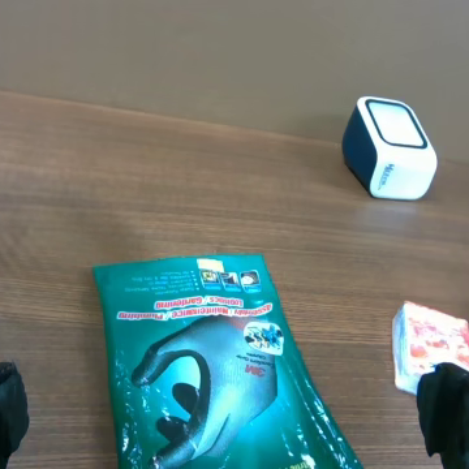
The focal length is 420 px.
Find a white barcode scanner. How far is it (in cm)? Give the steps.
Pixel: (388, 150)
Edge pixels: (342, 143), (434, 153)
Apparent size = √((434 - 342)² + (153 - 143)²) = 93 px
Actual size ≈ 11.7 cm
Distance from the camera = focal length · actual size / apparent size = 420 · 11.7 / 93 = 52.8 cm
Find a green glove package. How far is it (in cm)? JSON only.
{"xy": [218, 405], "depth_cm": 24.4}
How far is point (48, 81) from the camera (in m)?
0.557
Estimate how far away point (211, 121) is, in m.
0.612
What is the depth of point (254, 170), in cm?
52.4
